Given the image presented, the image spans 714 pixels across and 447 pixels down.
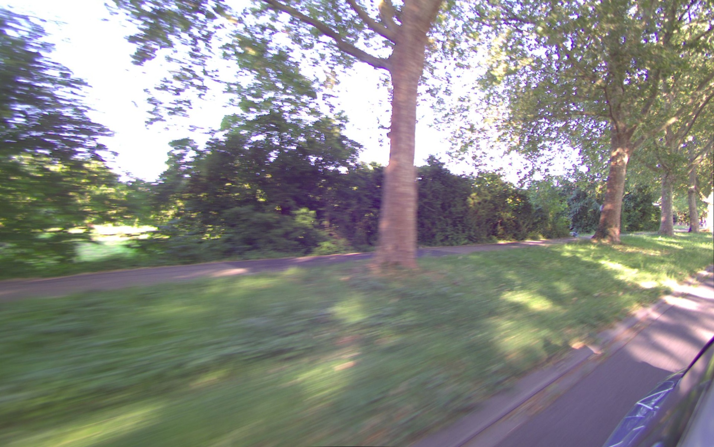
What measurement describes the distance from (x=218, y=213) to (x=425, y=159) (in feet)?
35.6

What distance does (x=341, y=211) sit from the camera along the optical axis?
1548 cm

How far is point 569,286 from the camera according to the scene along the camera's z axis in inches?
278

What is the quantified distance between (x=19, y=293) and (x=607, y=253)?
1611cm

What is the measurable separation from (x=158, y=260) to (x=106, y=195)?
132 inches

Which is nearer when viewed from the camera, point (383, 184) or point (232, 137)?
point (383, 184)

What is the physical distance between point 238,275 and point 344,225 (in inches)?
368

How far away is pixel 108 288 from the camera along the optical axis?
595 centimetres

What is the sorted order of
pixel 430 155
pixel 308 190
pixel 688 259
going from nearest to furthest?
pixel 688 259, pixel 308 190, pixel 430 155

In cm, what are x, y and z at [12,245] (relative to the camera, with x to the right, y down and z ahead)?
(-948, 70, 1030)

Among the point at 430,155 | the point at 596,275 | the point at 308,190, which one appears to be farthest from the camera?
the point at 430,155

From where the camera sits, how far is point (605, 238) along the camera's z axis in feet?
61.6

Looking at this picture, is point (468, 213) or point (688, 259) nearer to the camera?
point (688, 259)

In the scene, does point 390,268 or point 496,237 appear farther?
point 496,237

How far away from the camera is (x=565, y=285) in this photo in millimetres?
6706

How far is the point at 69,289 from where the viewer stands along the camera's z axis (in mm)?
5728

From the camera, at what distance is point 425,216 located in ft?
60.6

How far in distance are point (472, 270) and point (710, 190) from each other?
69.7 metres

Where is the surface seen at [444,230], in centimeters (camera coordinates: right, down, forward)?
(498, 57, 1978)

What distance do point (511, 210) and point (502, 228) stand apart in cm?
145

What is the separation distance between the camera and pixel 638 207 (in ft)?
146

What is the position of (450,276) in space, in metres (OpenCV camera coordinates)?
(1.99, 1.12, 7.46)

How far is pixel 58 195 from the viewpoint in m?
10.6
